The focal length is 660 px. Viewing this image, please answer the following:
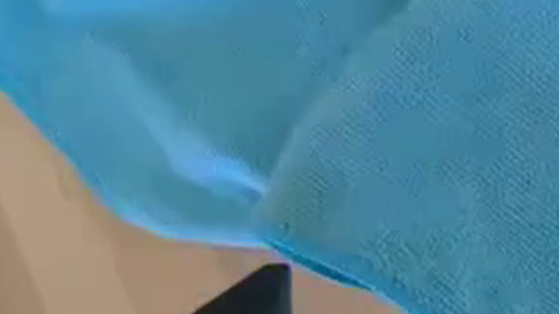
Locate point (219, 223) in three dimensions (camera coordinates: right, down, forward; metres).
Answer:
(-0.022, 0.026, 0.260)

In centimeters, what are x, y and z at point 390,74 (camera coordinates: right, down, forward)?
(3.2, -2.4, 18.8)

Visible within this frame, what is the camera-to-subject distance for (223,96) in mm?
253

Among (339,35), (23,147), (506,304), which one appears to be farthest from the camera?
(23,147)

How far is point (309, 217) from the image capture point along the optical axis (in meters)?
0.18

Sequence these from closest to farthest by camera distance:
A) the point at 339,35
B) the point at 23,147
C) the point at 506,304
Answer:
the point at 506,304, the point at 339,35, the point at 23,147

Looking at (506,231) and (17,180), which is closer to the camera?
(506,231)

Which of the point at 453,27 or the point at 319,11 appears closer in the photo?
the point at 453,27

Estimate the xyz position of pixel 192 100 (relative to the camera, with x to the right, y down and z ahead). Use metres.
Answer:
(-0.032, -0.021, 0.258)

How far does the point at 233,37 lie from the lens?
0.25 m

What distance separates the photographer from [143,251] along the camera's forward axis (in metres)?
0.28

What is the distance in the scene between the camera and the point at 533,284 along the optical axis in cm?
17.3

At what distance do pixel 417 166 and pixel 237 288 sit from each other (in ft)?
0.32

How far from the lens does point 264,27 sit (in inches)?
9.65

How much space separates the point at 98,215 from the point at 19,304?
0.07 m

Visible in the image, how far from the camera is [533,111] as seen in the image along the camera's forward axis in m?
0.18

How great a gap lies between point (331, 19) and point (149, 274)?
0.430 feet

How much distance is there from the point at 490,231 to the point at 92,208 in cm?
18.0

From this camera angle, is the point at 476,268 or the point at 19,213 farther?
the point at 19,213

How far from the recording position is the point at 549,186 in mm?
178

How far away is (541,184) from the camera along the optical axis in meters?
0.18
